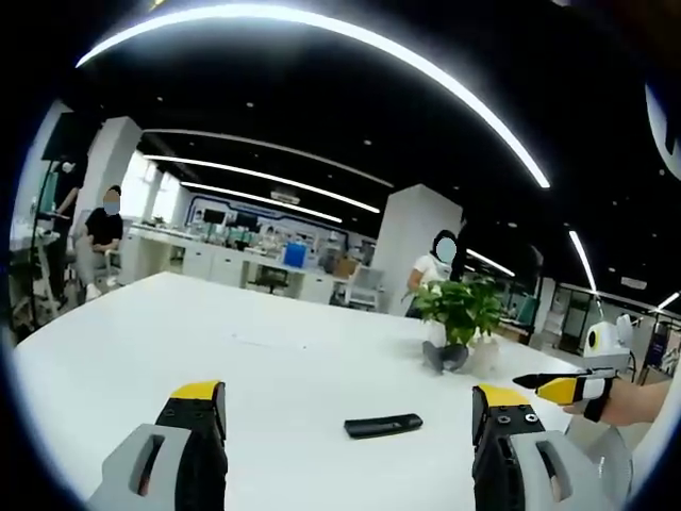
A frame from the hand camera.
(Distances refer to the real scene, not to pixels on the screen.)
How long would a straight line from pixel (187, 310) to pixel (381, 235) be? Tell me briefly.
Close to 3.27 m.
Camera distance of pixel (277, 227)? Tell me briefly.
4.43 m, roughly.
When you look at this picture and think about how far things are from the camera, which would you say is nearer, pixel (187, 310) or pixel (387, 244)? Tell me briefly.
Closer: pixel (187, 310)
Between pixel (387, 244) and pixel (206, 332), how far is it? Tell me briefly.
Around 3.05 m.
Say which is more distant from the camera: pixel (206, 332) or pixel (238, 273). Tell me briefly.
I think pixel (238, 273).
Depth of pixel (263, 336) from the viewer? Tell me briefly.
I'd say 0.59 m.
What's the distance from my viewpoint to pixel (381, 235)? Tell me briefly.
It's 3.58 m away.
